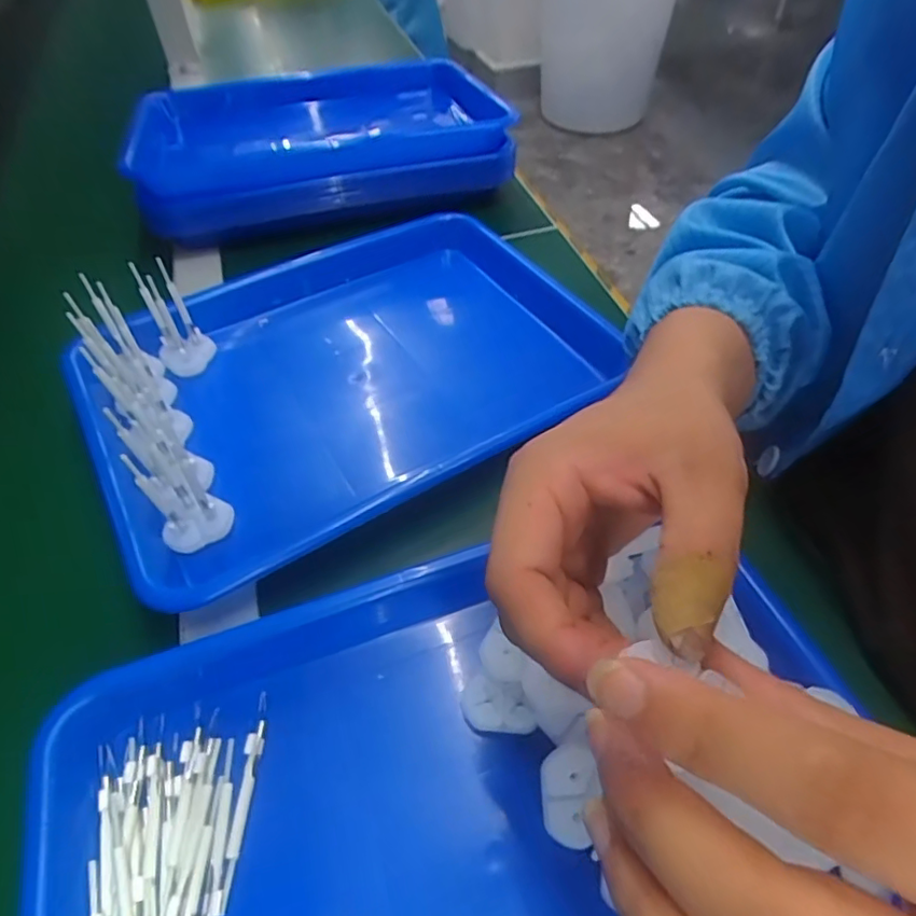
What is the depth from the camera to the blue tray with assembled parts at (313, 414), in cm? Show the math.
Edges: (114, 533), (613, 327)
Physical size across the line of sight ≈ 36.8 cm
Size in pixels = √((613 − 114)² + (533 − 327)²) = 540 px
Focal length ≈ 600 px
Depth = focal length × physical size / size in pixels = 600 × 36.8 / 540 = 40.9 cm
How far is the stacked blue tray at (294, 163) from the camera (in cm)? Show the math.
Edges: (120, 171), (518, 119)
Physical size across the line of sight ≈ 39.9 cm
Size in pixels = √((518 − 120)² + (171 − 119)²) = 401 px
Depth = focal length × physical size / size in pixels = 600 × 39.9 / 401 = 59.7 cm
